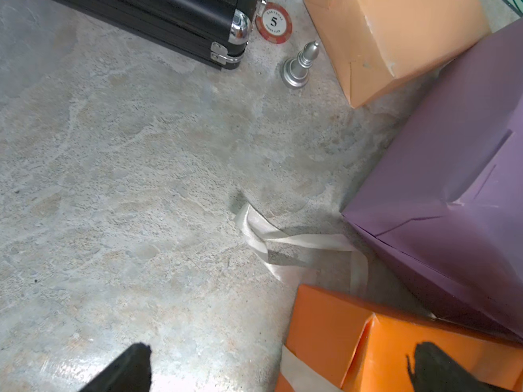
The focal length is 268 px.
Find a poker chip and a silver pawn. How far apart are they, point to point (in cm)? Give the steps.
Poker chip: pixel (273, 23), depth: about 27.4 cm
Silver pawn: pixel (299, 67), depth: about 25.3 cm
Gap across the image: about 5.7 cm
Depth gap = 27.4 - 25.3 = 2.1 cm
Total distance = sqrt(gap across the image^2 + depth gap^2) = sqrt(5.7^2 + 2.1^2) = 6.1 cm
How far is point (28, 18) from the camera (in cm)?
20.6
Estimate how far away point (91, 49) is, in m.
0.218
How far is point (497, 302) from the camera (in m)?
0.206
